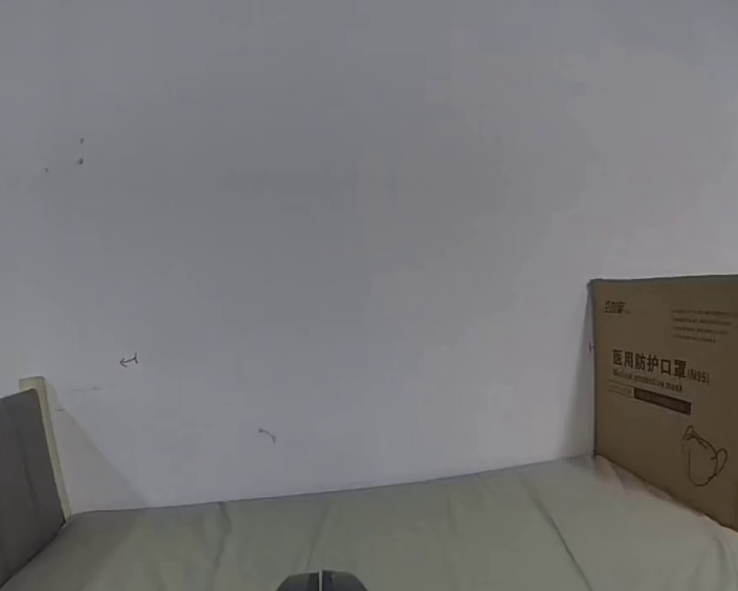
The camera sees pixel column 232, row 448 at a depth of 1.122 m.
Measured from the camera, pixel column 631, row 385 is 1.110 m away.
Pixel column 703, row 258 is more remote from the camera than pixel column 717, row 490 by 0.583 m.
